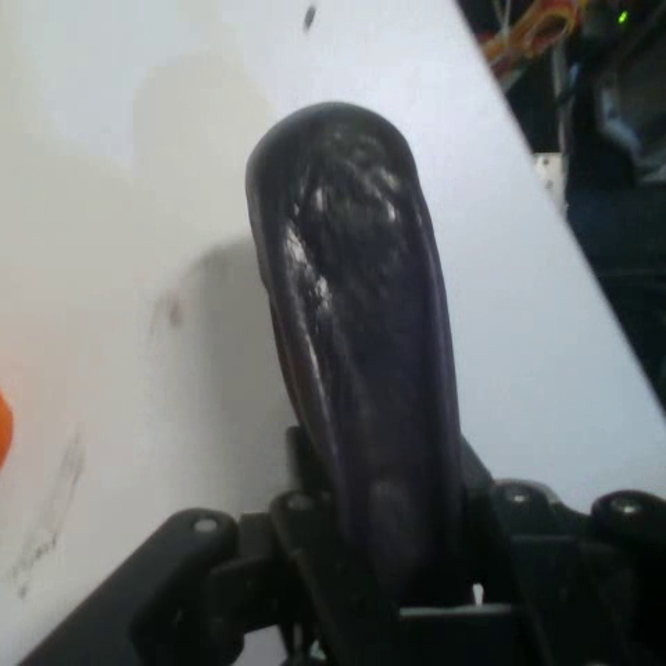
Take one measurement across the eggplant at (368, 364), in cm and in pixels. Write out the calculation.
Actual span: about 9.3 cm
Edges: (317, 104), (412, 582)
Apparent span = sqrt((412 - 317)^2 + (582 - 104)^2) = 487 px
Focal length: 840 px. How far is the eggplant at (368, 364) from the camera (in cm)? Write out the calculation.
Depth = focal length * actual span / apparent span = 840 * 9.3 / 487 = 16.0 cm
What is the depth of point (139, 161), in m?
0.259
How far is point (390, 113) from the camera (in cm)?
26.7
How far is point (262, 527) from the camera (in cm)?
14.4
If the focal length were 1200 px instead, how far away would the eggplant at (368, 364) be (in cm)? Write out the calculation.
Depth = focal length * actual span / apparent span = 1200 * 9.3 / 487 = 22.9 cm
